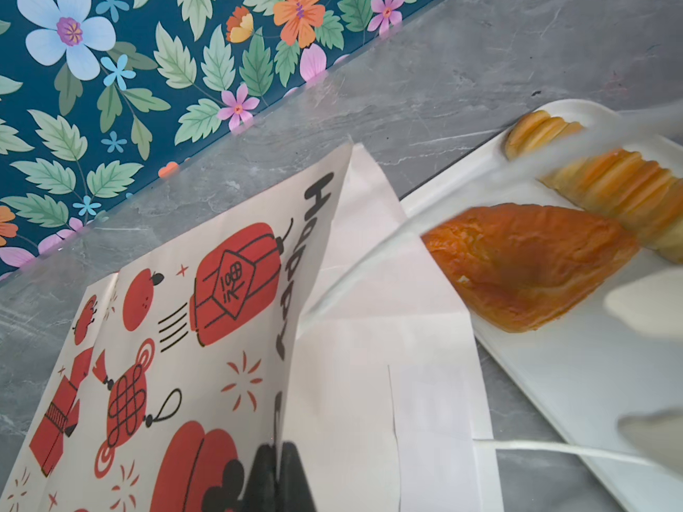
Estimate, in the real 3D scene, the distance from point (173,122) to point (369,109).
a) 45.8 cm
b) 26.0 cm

b)

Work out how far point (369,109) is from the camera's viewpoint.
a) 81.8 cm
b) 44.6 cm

b)

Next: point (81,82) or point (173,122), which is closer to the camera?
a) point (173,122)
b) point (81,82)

b)

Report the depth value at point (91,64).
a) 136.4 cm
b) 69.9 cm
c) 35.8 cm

c)

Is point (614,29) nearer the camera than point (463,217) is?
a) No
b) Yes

a)

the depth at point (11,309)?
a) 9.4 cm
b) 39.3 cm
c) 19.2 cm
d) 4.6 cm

b)

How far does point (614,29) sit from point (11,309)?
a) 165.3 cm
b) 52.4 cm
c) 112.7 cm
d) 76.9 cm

d)

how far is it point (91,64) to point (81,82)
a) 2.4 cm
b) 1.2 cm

a)

